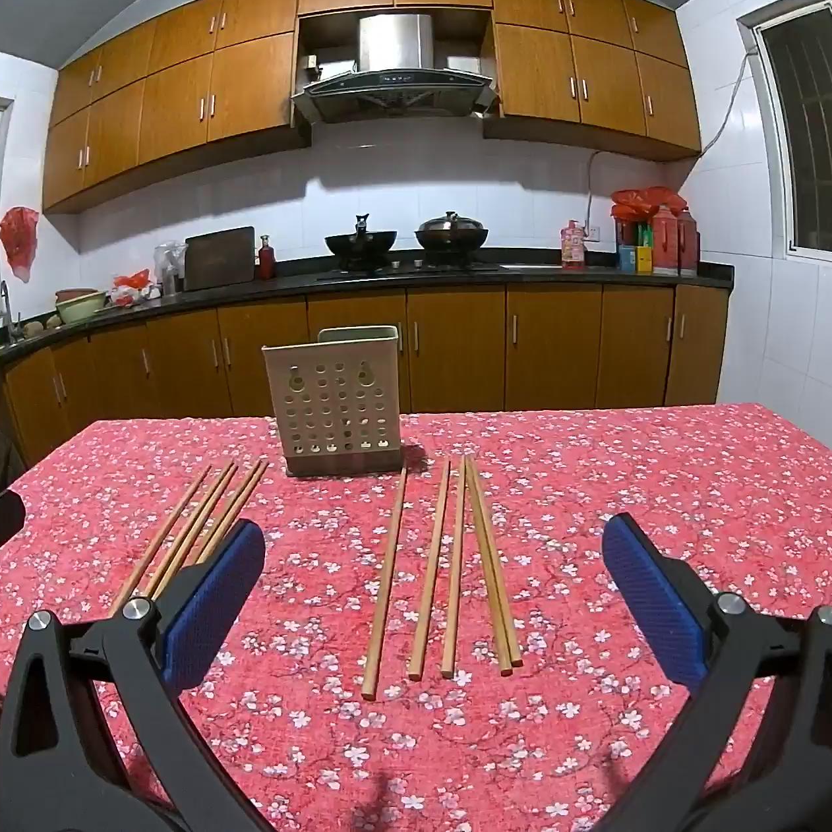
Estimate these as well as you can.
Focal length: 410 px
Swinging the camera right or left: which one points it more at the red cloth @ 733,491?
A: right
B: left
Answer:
A
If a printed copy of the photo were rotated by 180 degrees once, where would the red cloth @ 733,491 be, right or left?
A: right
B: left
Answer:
B
